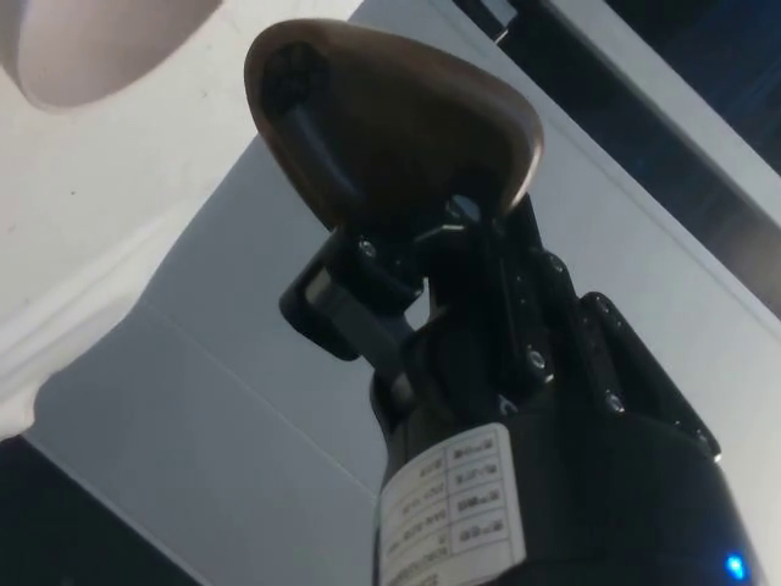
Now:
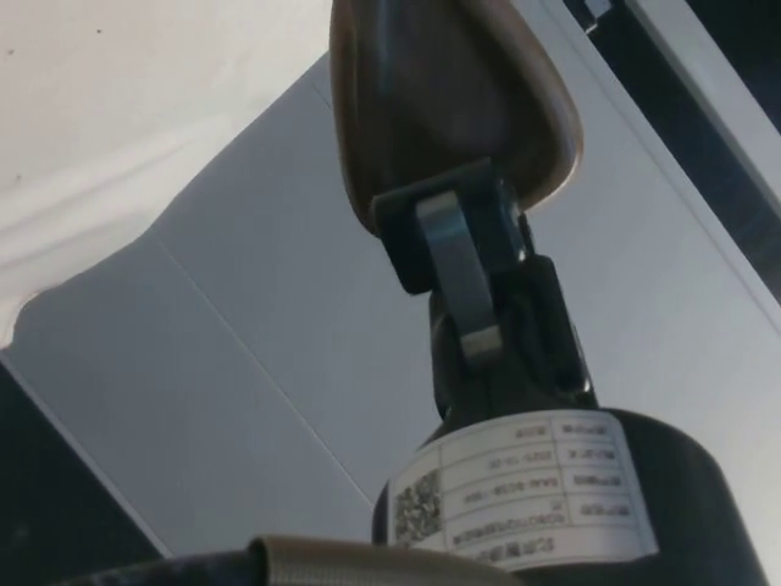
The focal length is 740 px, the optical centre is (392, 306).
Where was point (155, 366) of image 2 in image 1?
[167, 419]
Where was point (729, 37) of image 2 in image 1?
[635, 14]
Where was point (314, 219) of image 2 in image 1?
[284, 259]
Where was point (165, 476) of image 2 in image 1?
[195, 516]
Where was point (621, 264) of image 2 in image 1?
[567, 247]
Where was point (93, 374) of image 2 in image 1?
[112, 436]
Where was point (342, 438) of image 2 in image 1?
[348, 451]
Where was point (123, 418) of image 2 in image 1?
[147, 470]
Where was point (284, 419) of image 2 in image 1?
[293, 443]
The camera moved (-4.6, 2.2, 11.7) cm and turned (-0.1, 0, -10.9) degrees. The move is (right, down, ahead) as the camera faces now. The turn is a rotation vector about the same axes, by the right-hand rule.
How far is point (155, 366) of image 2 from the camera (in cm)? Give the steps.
Match in image 1: (167, 419)
Lens distortion: small
Without the rotation = (167, 419) rotated by (0.1, 0, 10.9) degrees = (150, 373)
Parallax in y = 373 − 366 = 7 px, too small to triangulate
Estimated depth ≈ 127.7 cm
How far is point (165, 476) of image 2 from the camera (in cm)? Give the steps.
Match in image 1: (195, 516)
Lens distortion: small
Without the rotation = (195, 516) rotated by (0.1, 0, 10.9) degrees = (159, 474)
Parallax in x = 159 − 165 = -6 px, too small to triangulate
Estimated depth ≈ 131.0 cm
